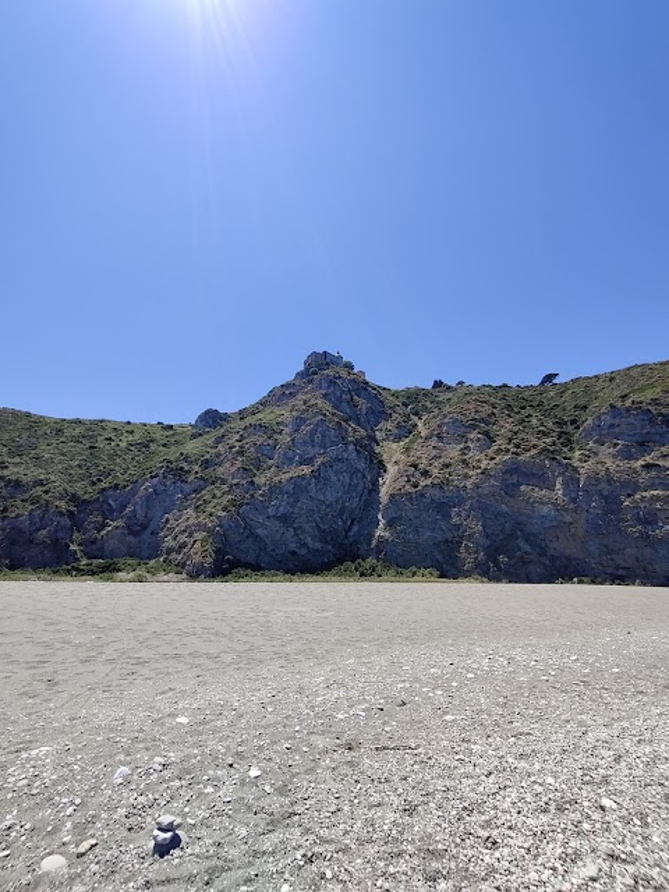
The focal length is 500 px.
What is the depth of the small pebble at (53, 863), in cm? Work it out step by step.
Edges: (40, 864), (67, 863)
Actual size ≈ 27.4 cm
Size in the image = √((67 − 40)² + (864 − 863)²) = 27 px
Distance = focal length × actual size ÷ size in the image = 500 × 27.4 ÷ 27 = 507.4 cm
